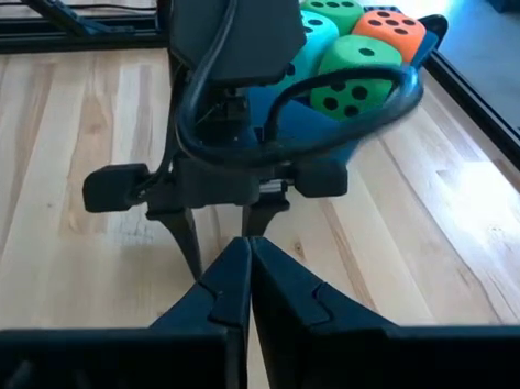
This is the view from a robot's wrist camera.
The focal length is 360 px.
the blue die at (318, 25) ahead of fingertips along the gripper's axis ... 37.1 centimeters.
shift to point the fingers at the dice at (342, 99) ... Right 12.4 centimeters and up 1.7 centimeters.
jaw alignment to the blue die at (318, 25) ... Right 10.3 centimeters and up 9.7 centimeters.
